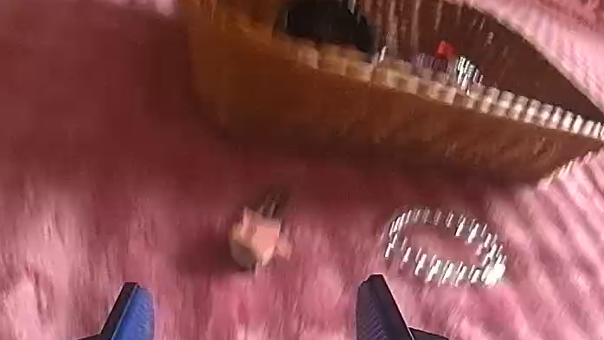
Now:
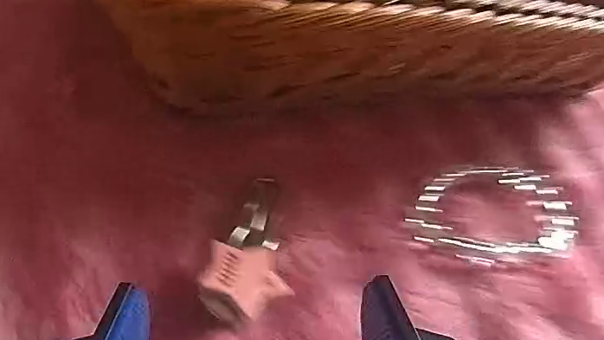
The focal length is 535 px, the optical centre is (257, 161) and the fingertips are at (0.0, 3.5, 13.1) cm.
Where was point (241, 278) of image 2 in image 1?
[258, 240]
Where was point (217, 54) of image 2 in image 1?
[264, 90]
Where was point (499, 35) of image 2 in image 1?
[467, 116]
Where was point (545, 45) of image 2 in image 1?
[502, 131]
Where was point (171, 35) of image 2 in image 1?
[236, 68]
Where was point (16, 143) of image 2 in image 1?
[98, 123]
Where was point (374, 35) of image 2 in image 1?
[377, 100]
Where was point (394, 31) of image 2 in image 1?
[392, 100]
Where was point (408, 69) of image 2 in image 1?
[396, 131]
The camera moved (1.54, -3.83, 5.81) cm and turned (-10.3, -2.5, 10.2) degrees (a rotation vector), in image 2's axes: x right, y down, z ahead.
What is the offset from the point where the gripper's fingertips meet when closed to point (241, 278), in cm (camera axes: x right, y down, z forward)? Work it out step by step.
Same point in image 1: (258, 240)
Lens distortion: small
With the camera's turn undone = (258, 240) rotated by (10.3, 2.5, -10.2) degrees = (287, 140)
Parallax in y = 140 - 278 = -138 px
Pixels from centre = 140 - 161 = -21 px
Depth = (focal length × move down - pixels from centre × move ahead) / parallax = (535 × (-3.83) - (-21) × 5.81) / (-138) = (-2049.05 - (-122.01)) / (-138) = -1927.04 / (-138) = 14.0 cm
Right of the camera = (x - centre x) × depth / focal length = (241 - 257) × 14.0 / 535 = -0.4 cm
Down from the camera = (y - centre y) × depth / focal length = (278 - 161) × 14.0 / 535 = 3.1 cm
Offset = (right, down, depth) - fingertips = (-0.4, 3.1, 14.0) - (0.0, 3.5, 13.1) = (-0.4, -0.4, 0.9) cm
If I closed now, would that point be between the fingertips? maybe
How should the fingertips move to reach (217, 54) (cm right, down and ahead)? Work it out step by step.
Same point in image 1: (264, 90)
Lens distortion: small
With the camera's turn undone = (264, 90) rotated by (10.3, 2.5, -10.2) degrees = (266, -13)
Parallax in y = -13 - 54 = -67 px
Pixels from centre = -13 - 161 = -174 px
Depth = (focal length × move down - pixels from centre × move ahead) / parallax = (535 × (-3.83) - (-174) × 5.81) / (-67) = (-2049.05 - (-1010.94)) / (-67) = -1038.11 / (-67) = 15.5 cm
Right of the camera = (x - centre x) × depth / focal length = (217 - 257) × 15.5 / 535 = -1.2 cm
Down from the camera = (y - centre y) × depth / focal length = (54 - 161) × 15.5 / 535 = -3.1 cm
Offset = (right, down, depth) - fingertips = (-1.2, -3.1, 15.5) - (0.0, 3.5, 13.1) = (-1.2, -6.6, 2.4) cm
If I closed now, would that point be between the fingertips? no
